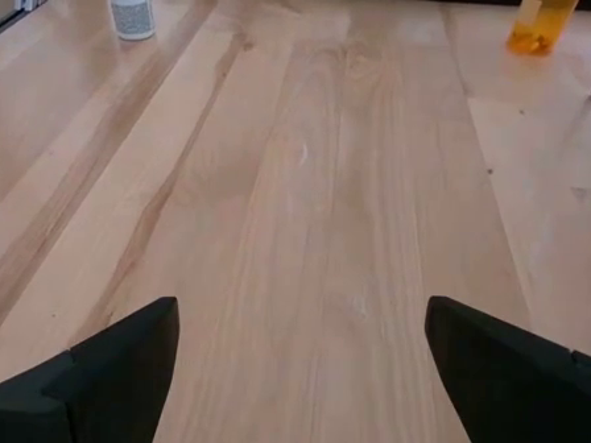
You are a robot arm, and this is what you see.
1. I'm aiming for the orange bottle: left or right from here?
Right
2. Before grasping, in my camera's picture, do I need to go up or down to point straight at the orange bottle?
Up
